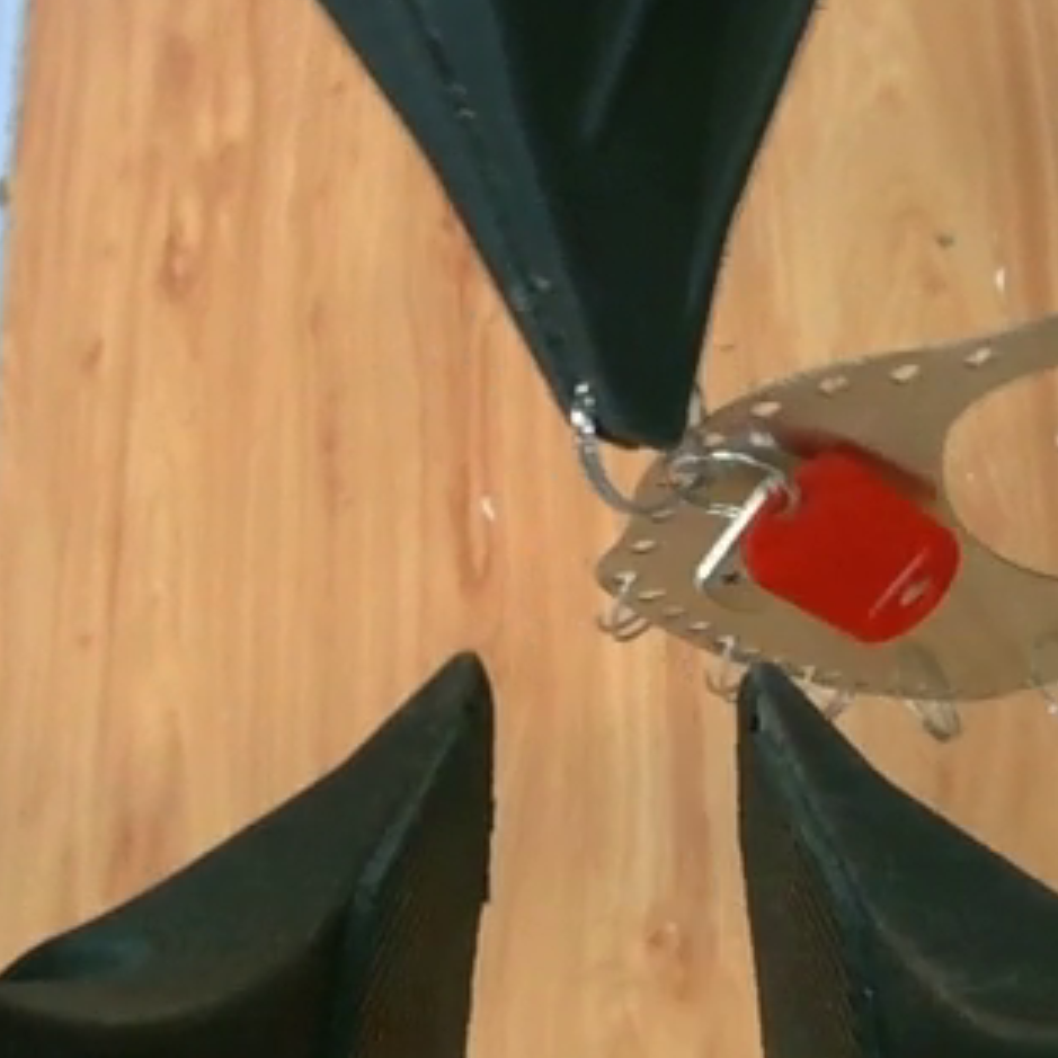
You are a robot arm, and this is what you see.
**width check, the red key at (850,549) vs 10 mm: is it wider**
yes

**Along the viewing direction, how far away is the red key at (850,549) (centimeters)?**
Roughly 19 cm from the viewpoint.

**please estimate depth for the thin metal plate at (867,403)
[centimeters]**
That's 19 cm.

